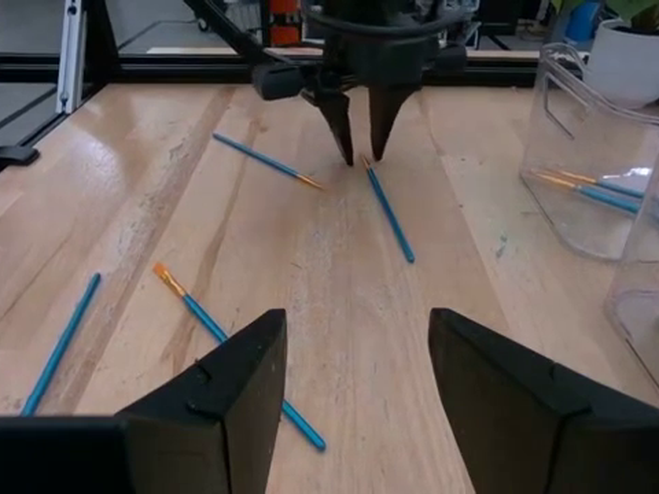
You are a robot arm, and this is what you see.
- How much farther from the camera is point (533, 21) than point (179, 242)?
[A] 328.1 centimeters
[B] 218.7 centimeters
- [A] 328.1 centimeters
- Looking at this photo, is point (144, 21) or point (280, 320) farther from where the picture was taken?
[A] point (144, 21)
[B] point (280, 320)
- [A] point (144, 21)
- Which is further into the scene, point (398, 159) or point (540, 390)?
[A] point (398, 159)
[B] point (540, 390)
- [A] point (398, 159)
- In the actual world, point (235, 65) is how far from point (179, 242)?
[A] 76.4 centimeters
[B] 38.0 centimeters
- [B] 38.0 centimeters
- Give the depth of point (235, 65) relative to the camera.
[A] 171.8 centimeters
[B] 86.6 centimeters
[C] 121.9 centimeters
[D] 61.4 centimeters
- [D] 61.4 centimeters
- need distance point (533, 21) to point (280, 320)
[A] 3613.1 centimeters
[B] 873.5 centimeters
[C] 1776.5 centimeters
[D] 429.5 centimeters
- [D] 429.5 centimeters
